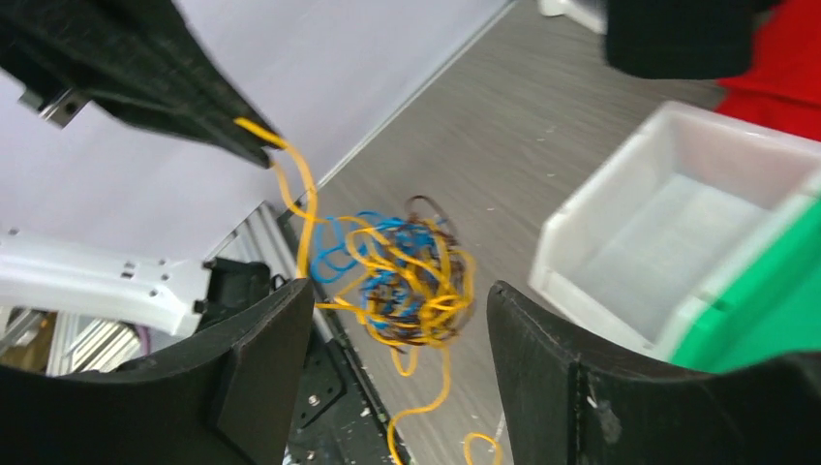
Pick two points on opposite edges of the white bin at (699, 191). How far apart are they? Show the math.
True size ~ 12.4 cm
Edge pixels: (612, 155), (739, 273)
Size in pixels = sqrt((739 - 612)**2 + (273 - 155)**2) = 173 px
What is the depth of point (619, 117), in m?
0.441
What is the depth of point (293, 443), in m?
0.439
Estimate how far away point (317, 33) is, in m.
0.626
